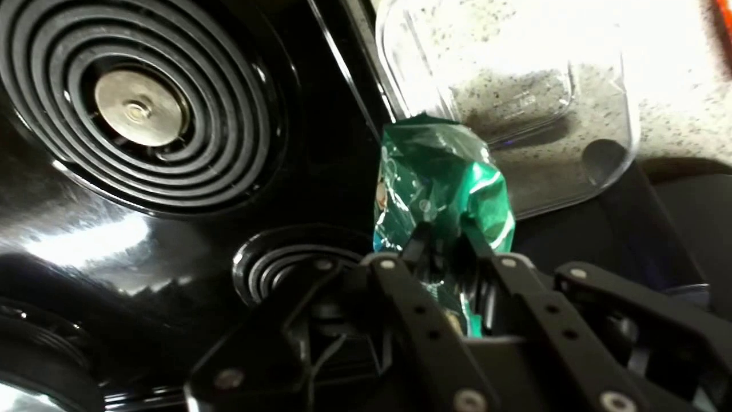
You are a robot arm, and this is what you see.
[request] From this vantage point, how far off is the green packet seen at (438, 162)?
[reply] About 16 cm
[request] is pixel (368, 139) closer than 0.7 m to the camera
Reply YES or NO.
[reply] YES
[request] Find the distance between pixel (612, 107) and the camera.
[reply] About 34 cm
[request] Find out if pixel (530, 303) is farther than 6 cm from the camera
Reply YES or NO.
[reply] YES
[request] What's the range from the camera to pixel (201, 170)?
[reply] About 33 cm
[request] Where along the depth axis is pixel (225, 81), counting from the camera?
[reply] About 28 cm
